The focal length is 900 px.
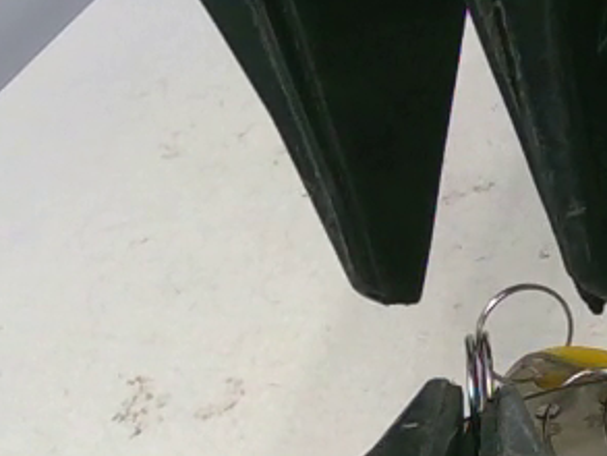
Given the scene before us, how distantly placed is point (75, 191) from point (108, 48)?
0.192 m

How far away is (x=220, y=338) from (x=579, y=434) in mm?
316

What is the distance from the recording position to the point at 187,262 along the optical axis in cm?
51.7

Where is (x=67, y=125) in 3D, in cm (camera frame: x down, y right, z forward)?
(-7.2, -16.4, 70.7)

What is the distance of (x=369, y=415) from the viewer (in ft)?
1.236

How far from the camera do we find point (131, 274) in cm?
53.2

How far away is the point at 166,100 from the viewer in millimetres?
670

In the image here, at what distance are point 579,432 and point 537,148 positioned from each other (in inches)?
2.22

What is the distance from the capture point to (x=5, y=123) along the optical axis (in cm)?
75.5

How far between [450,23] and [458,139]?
305 mm

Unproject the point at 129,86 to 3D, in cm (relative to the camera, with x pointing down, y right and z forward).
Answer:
(-10.3, -12.2, 71.4)

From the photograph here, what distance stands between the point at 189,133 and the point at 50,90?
0.188 meters

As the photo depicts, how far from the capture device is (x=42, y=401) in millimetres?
483

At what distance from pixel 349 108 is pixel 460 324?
9.47 inches

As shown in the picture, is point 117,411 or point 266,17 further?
point 117,411

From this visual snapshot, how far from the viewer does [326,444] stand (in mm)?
377

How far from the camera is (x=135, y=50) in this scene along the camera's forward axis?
75.6cm

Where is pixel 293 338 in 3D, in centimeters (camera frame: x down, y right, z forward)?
(5.3, -0.3, 43.3)

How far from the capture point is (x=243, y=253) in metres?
0.501
